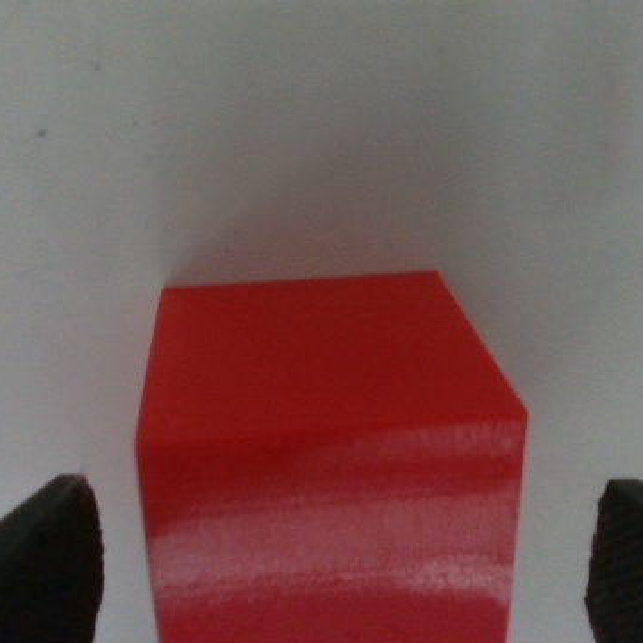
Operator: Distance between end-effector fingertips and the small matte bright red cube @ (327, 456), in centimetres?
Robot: 2.6 cm.
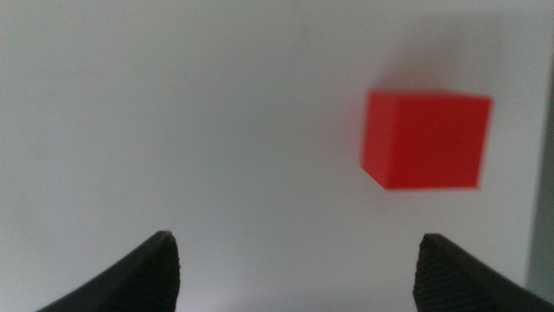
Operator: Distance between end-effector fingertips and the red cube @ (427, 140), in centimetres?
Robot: 11.2 cm.
